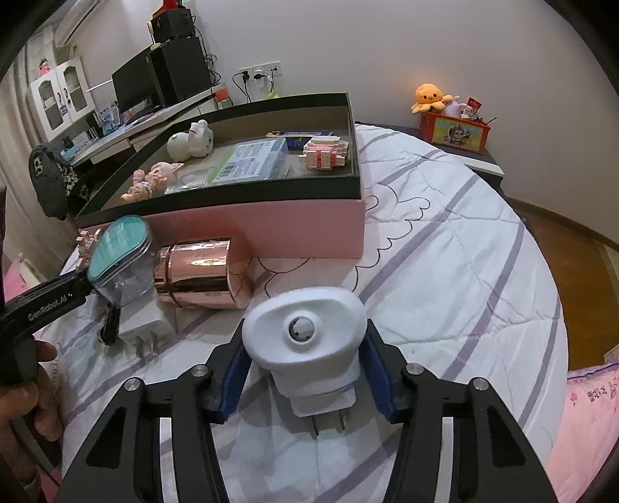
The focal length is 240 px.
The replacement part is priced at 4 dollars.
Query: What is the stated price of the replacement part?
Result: The stated price of the replacement part is 4 dollars.
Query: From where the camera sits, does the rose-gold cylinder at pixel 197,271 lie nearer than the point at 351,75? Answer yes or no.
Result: Yes
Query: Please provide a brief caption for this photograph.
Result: A black gripper holds a white plug-in device above a bed in a furnished room.
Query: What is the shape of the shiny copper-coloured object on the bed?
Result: The shiny copper-coloured object is roughly cylindrical.
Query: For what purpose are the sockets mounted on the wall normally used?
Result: They are normally used to supply electrical power to devices that are plugged into them.
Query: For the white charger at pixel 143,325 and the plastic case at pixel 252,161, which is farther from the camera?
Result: The plastic case
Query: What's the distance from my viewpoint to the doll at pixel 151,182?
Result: 199 mm
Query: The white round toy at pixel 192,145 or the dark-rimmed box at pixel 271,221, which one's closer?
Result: The dark-rimmed box
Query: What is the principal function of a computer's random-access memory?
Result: Random-access memory temporarily stores the data and instructions that the computer is actively using.
